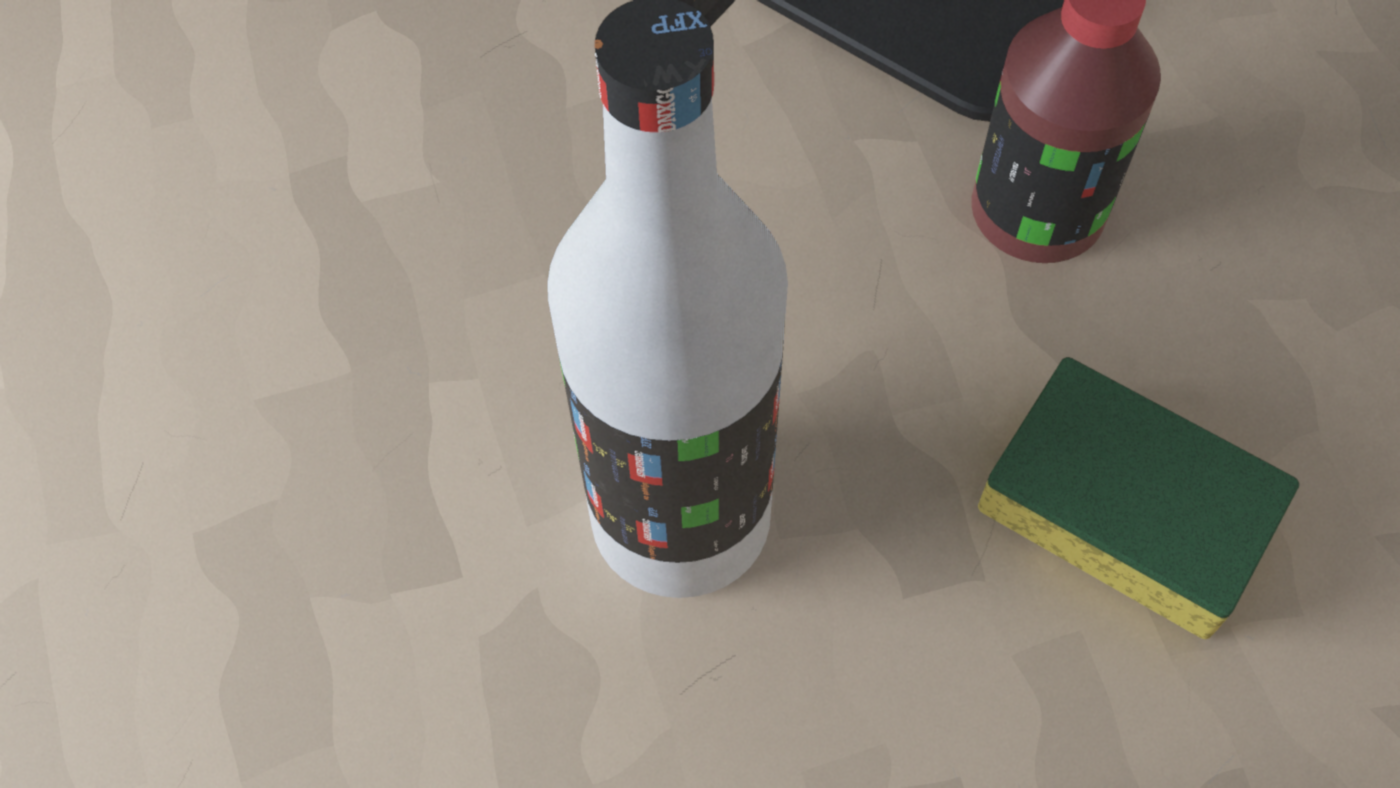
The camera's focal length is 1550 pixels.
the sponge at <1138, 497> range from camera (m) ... 0.622
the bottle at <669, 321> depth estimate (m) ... 0.457
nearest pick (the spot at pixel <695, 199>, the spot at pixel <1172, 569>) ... spot at pixel <695, 199>
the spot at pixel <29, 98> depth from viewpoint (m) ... 0.761
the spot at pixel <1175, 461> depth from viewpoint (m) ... 0.629
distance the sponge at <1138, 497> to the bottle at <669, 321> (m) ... 0.255
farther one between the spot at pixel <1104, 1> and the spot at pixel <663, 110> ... spot at pixel <1104, 1>
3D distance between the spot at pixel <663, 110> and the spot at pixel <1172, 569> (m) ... 0.324
